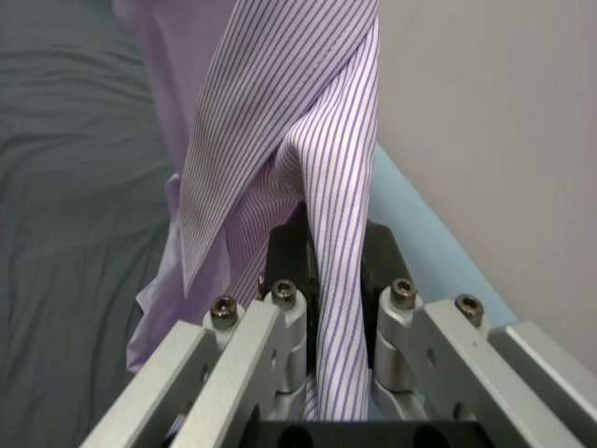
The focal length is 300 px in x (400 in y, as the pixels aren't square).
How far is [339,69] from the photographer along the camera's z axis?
0.121 m

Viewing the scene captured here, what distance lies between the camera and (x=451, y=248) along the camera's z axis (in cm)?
60.3

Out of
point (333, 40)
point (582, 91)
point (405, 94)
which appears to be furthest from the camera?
point (405, 94)

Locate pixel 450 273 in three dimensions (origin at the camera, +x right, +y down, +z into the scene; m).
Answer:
(0.297, 0.069, 0.581)

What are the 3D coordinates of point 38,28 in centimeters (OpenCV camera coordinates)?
(-68.3, -39.4, 79.6)

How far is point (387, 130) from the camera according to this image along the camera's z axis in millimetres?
723

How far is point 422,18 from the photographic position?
611 mm

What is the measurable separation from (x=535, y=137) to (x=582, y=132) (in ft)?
0.194

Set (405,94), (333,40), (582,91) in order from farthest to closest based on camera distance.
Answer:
1. (405,94)
2. (582,91)
3. (333,40)

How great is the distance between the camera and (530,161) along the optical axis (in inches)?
21.21

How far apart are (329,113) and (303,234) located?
0.037 meters

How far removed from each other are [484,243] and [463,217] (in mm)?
55

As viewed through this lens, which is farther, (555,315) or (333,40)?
(555,315)

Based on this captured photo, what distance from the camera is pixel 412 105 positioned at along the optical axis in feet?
2.195

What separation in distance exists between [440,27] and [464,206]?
0.274 m

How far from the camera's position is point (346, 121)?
0.376 feet

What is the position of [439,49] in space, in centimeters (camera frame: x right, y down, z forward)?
(28.9, -26.7, 60.3)

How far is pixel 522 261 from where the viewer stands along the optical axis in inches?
22.45

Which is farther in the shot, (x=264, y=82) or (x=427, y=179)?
(x=427, y=179)

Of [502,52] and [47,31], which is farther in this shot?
[47,31]

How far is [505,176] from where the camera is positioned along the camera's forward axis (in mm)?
570

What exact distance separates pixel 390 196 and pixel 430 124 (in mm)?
145

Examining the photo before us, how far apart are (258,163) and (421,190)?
2.072 feet
